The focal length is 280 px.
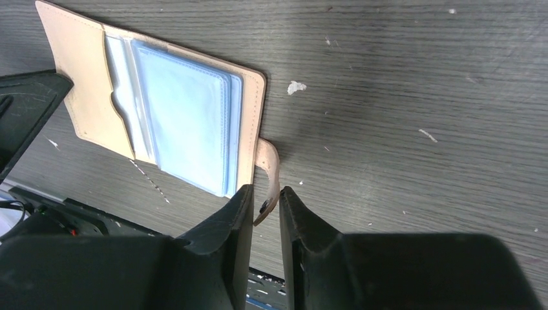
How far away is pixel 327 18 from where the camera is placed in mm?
114

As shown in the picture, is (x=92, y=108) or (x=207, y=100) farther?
(x=92, y=108)

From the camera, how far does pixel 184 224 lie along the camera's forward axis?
274 millimetres

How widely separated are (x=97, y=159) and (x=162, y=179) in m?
0.08

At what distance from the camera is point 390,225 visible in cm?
16.6

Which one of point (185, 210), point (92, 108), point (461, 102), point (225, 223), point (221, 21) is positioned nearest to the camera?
point (225, 223)

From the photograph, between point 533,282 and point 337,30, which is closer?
point 337,30

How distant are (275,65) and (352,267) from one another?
4.66 inches

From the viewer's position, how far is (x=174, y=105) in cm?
16.4

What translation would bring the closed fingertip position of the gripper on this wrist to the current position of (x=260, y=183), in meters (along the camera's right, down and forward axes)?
(-0.004, -0.001, 0.042)

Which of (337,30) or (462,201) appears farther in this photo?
(462,201)

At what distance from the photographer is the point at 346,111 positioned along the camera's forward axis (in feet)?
0.44

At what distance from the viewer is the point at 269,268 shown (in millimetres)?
257

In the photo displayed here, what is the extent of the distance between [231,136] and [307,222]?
85 mm

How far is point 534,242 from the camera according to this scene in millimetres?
136

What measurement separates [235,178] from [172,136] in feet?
0.16

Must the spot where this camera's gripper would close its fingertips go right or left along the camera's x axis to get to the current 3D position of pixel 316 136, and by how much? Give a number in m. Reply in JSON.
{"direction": "right", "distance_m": 0.028}

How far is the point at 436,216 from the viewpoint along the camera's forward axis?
0.491 ft

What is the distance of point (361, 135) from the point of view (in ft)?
0.46

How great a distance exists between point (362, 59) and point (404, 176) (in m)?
0.07

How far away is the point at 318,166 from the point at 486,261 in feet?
0.43

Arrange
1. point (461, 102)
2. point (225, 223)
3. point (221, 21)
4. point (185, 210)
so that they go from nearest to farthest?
point (225, 223), point (461, 102), point (221, 21), point (185, 210)

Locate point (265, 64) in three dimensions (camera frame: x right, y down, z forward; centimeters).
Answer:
(-0.2, -4.6, 13.8)

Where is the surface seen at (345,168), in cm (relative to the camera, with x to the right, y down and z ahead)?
(4.2, 0.6, 15.6)

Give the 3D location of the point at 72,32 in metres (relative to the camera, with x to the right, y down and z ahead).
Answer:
(-0.121, -0.077, 0.168)

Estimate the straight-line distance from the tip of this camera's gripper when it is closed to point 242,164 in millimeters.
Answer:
34

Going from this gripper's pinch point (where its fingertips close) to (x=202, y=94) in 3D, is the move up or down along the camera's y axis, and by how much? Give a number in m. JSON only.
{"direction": "up", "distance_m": 0.053}
